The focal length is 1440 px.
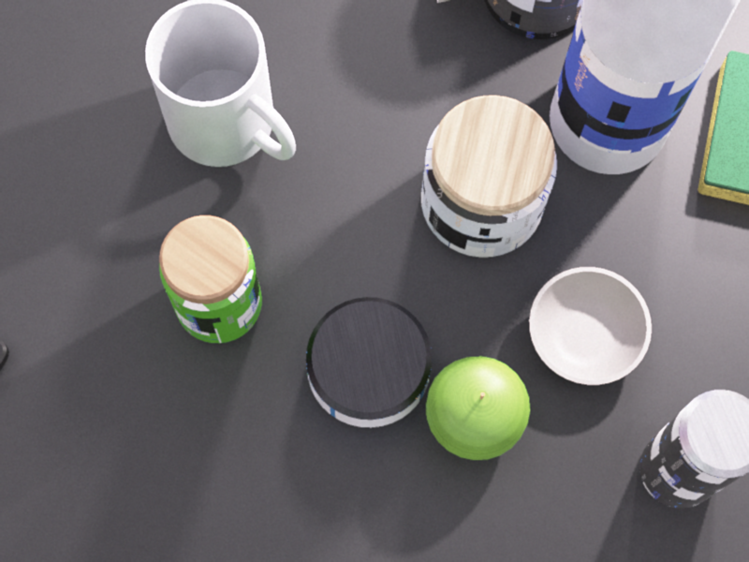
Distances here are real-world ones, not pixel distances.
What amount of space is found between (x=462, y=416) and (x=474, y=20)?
32.1 centimetres

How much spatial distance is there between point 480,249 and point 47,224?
31.0cm

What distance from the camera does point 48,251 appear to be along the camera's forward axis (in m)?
1.020

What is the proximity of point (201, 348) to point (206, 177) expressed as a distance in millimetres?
128

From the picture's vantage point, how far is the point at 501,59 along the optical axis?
3.501 feet

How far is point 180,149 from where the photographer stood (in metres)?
1.038

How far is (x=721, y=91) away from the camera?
3.396 feet

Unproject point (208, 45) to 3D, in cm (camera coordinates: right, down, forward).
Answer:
(-11.8, -16.7, 102.0)

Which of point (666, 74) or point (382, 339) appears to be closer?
point (666, 74)

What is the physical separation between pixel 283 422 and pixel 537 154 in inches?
9.91

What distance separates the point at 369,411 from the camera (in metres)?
0.952

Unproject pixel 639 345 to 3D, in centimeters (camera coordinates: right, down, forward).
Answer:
(18.2, 4.4, 98.2)

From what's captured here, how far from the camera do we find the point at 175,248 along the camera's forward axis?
90.8 centimetres

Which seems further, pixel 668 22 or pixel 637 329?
pixel 637 329

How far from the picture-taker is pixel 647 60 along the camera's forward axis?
86.4cm

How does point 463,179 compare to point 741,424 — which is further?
point 463,179

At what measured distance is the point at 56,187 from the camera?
1.034m
